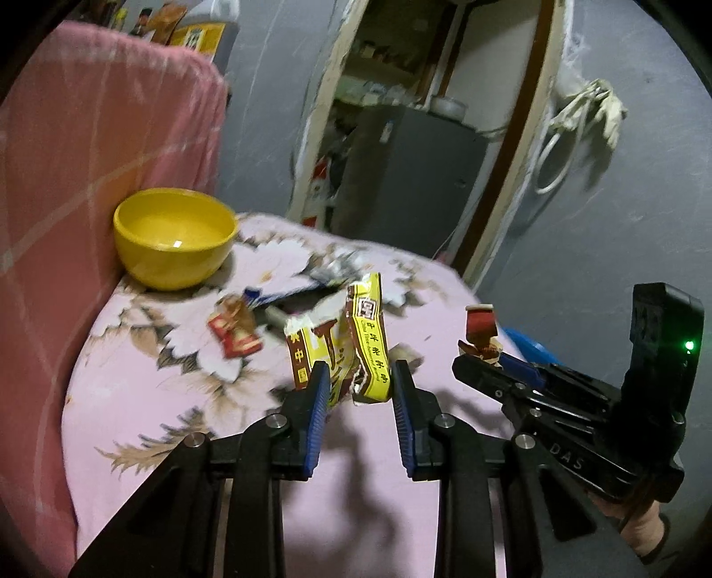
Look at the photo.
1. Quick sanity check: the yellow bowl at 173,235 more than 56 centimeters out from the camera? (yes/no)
no
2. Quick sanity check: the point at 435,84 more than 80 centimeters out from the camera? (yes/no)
yes
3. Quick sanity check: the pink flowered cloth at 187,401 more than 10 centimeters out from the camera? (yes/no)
yes
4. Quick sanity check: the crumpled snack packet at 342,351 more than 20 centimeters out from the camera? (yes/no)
no
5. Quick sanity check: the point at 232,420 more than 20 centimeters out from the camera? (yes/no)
no
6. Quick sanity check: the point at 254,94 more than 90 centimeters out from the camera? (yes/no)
no
